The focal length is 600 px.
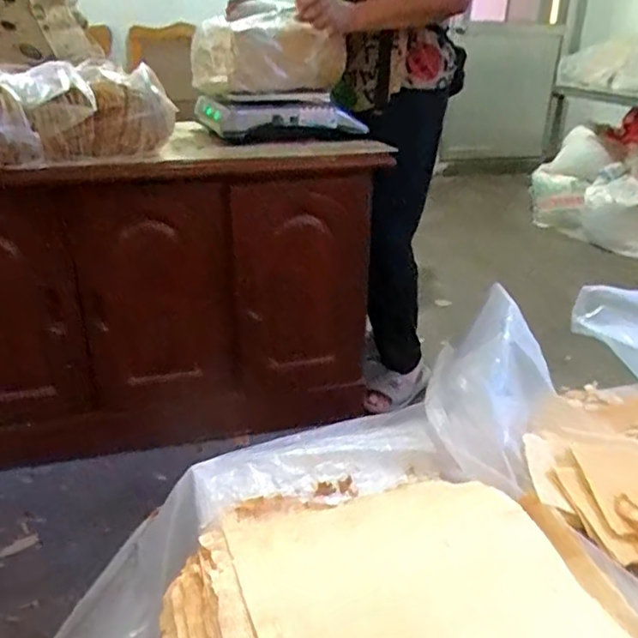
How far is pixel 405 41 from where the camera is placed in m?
1.348

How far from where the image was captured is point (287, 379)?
1.483m

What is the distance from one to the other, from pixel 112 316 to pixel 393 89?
2.674 feet

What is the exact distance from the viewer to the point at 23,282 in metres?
1.288

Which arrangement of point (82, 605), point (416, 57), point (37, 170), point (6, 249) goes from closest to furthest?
point (82, 605) → point (37, 170) → point (6, 249) → point (416, 57)

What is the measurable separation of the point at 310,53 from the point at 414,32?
25.1cm

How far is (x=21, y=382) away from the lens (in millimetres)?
1343

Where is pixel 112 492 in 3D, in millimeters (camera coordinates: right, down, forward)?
(-442, 373, 1293)

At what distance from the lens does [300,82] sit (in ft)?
4.255

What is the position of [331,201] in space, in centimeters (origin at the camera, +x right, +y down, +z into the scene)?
(2.8, -26.3, 135.3)

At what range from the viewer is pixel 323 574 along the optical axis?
1.531 ft

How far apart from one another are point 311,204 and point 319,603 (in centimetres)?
100.3

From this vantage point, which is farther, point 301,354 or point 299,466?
point 301,354

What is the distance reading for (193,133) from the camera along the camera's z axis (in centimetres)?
152.8

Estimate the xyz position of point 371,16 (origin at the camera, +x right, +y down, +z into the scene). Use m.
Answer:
(0.113, -0.651, 1.297)

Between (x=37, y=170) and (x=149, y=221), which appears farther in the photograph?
(x=149, y=221)

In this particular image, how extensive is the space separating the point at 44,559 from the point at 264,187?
87.1cm

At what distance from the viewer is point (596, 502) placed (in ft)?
1.854

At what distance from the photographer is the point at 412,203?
1.486 m

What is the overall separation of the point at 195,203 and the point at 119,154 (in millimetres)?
174

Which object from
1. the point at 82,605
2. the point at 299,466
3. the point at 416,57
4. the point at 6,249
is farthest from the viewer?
the point at 416,57

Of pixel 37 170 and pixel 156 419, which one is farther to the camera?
pixel 156 419

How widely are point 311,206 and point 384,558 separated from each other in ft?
3.150
